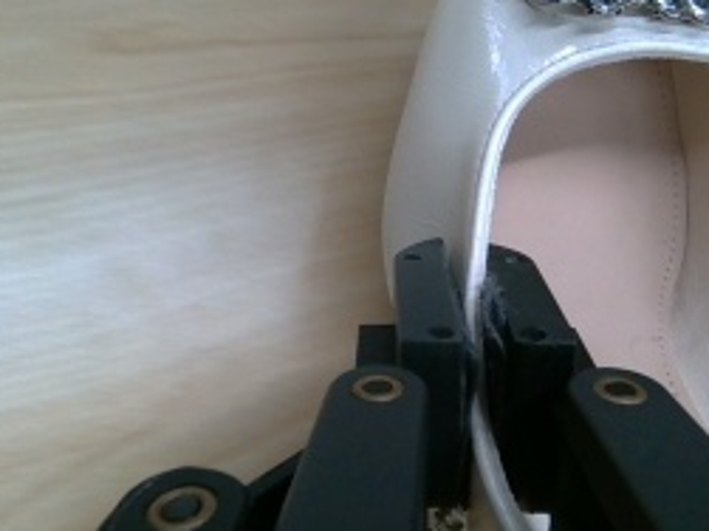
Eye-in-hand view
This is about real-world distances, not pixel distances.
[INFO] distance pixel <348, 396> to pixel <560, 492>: 3.0 cm
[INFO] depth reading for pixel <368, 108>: 17.5 cm
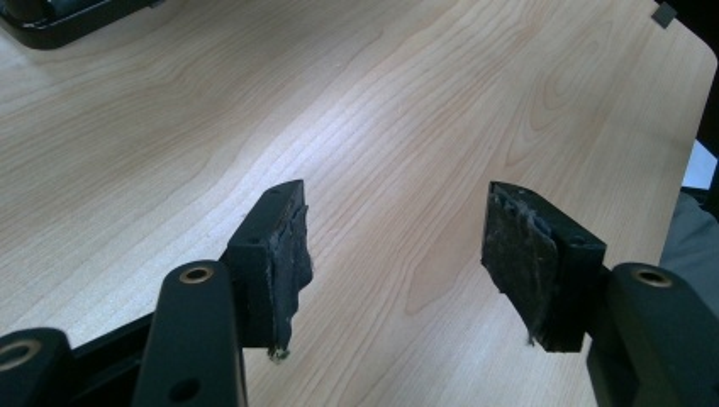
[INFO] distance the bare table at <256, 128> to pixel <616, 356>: 18.7 cm
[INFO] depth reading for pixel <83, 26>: 19.3 cm
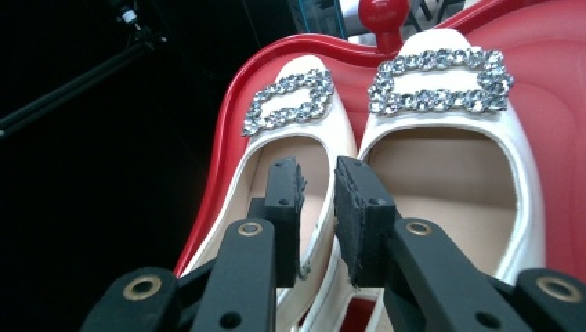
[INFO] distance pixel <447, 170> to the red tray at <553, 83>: 6.8 cm
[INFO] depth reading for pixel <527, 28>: 16.3 cm
